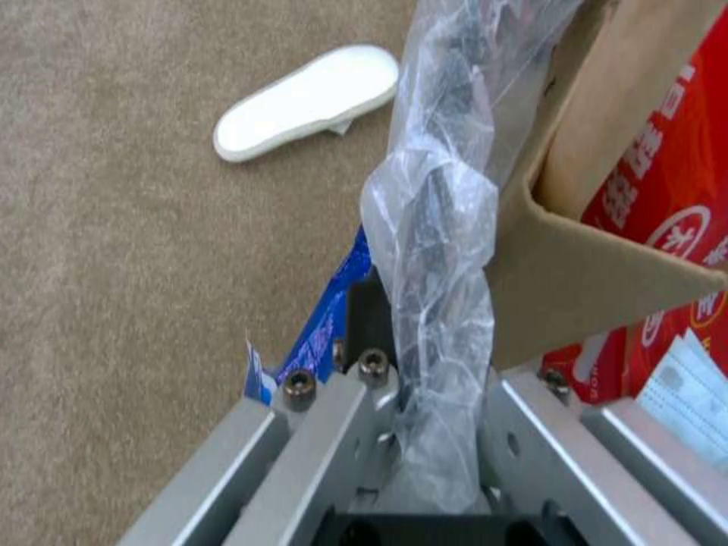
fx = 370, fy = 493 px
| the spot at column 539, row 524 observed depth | 6.1 centimetres |
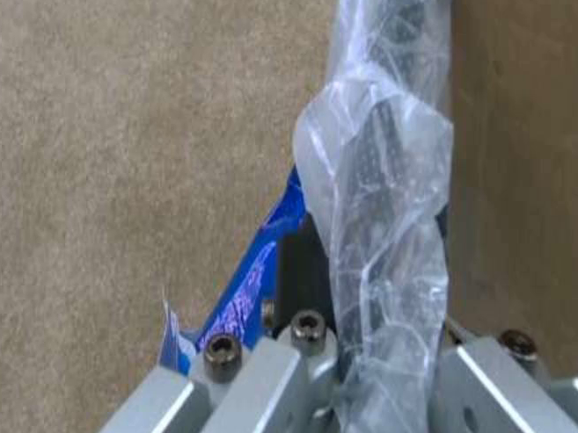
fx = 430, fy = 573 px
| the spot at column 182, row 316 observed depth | 41.3 centimetres |
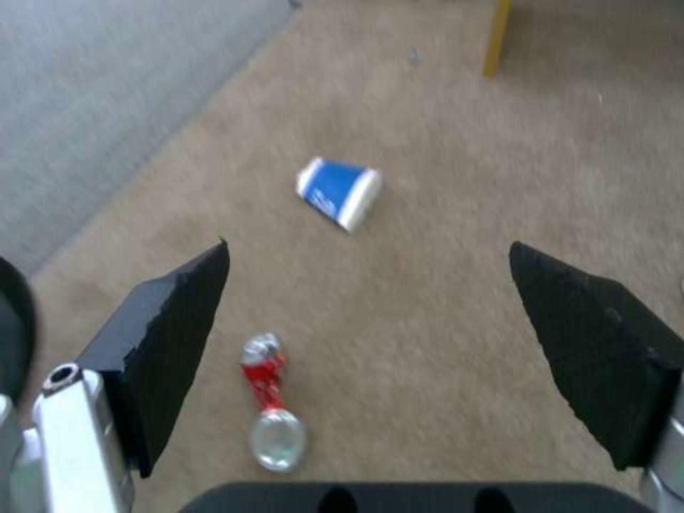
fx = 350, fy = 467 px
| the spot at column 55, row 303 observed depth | 47.9 centimetres |
